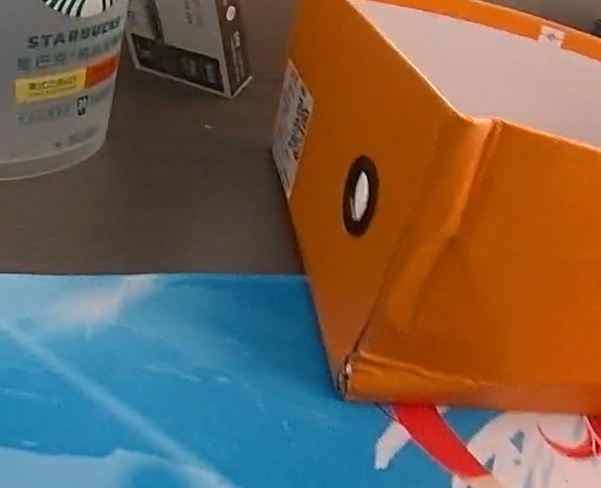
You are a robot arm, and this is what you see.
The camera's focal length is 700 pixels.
Point (222, 312) — depth, in cm? Number only. 25.2
How far from point (15, 306) is point (311, 54), in cm? Number only. 16.9
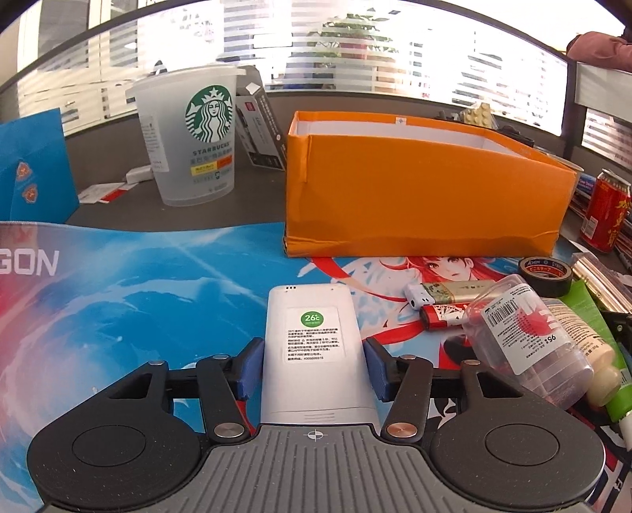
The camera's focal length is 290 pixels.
Point (455, 351) — depth, in cm? Number only. 16.8
How far from point (455, 351) is point (495, 124), in cm? Number only. 53.3
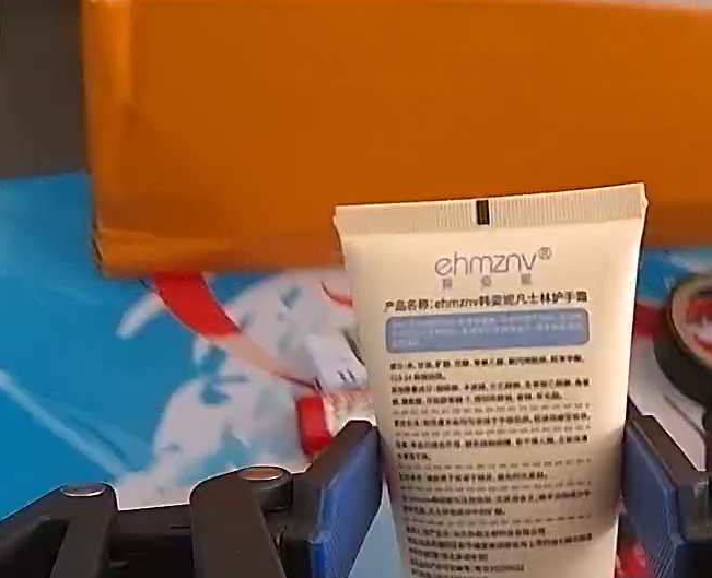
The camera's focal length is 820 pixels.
Point (663, 396) — depth, in cm? Number only. 25.0
How far from point (620, 141) is point (663, 396), in cm? Number only. 8.7
